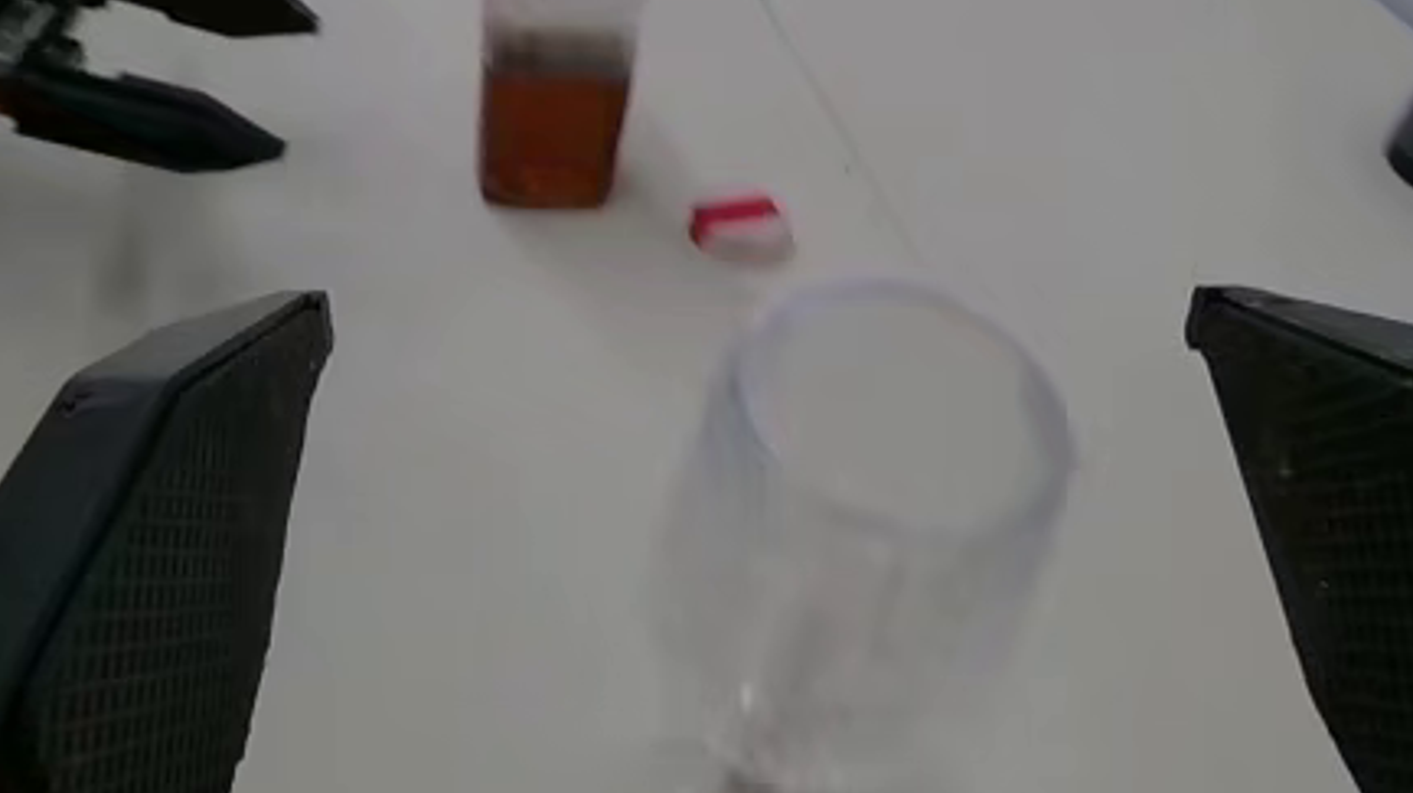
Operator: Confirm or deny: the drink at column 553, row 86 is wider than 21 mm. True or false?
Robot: True.
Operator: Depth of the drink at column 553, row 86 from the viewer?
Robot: About 466 mm.
